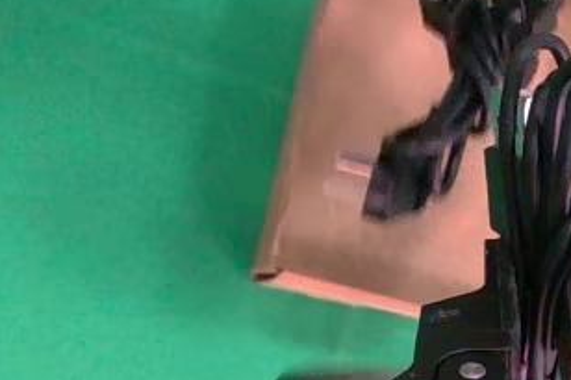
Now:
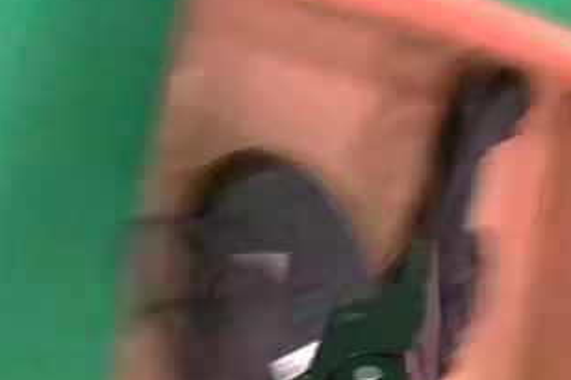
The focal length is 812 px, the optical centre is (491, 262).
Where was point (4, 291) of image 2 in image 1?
[213, 4]
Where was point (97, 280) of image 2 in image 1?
[266, 9]
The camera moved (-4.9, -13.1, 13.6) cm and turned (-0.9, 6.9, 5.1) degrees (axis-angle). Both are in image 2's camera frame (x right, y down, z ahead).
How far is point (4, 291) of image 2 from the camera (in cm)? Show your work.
Same point in image 1: (213, 4)
Lens distortion: small
With the camera's turn undone = (213, 4) rotated by (0.9, -6.9, -5.1) degrees = (73, 8)
Shift in y = 8 - 291 = -283 px
Pixels from centre = 8 - 262 = -254 px
Depth = (focal length × move down - pixels from centre × move ahead) / shift = (812 × (-13.1) - (-254) × 13.6) / (-283) = (-10637.2 - (-3454.4)) / (-283) = -7182.8 / (-283) = 25.4 cm
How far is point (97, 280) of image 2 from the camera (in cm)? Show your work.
Same point in image 1: (266, 9)
Lens distortion: small
With the camera's turn undone = (266, 9) rotated by (0.9, -6.9, -5.1) degrees = (131, 10)
Shift in y = 10 - 280 = -270 px
Pixels from centre = 10 - 262 = -252 px
Depth = (focal length × move down - pixels from centre × move ahead) / shift = (812 × (-13.1) - (-252) × 13.6) / (-270) = (-10637.2 - (-3427.2)) / (-270) = -7210 / (-270) = 26.7 cm
